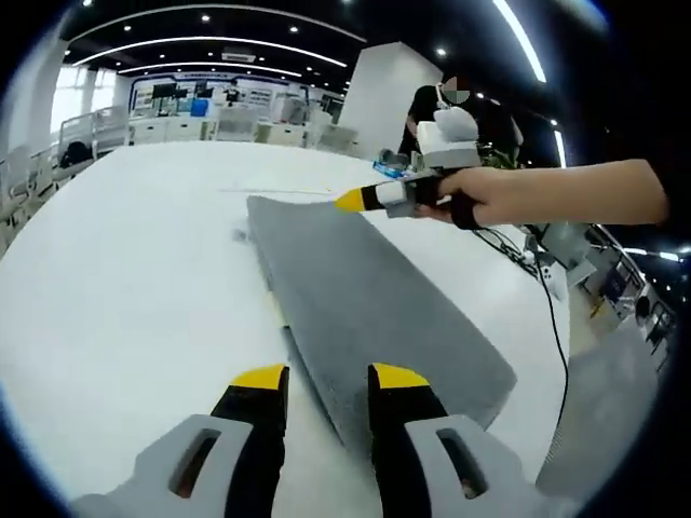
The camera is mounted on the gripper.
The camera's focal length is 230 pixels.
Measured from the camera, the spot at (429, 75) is 2408mm away.
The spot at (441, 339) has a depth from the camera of 206mm.
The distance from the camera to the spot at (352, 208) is 283mm.
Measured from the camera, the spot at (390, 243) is 354mm away.
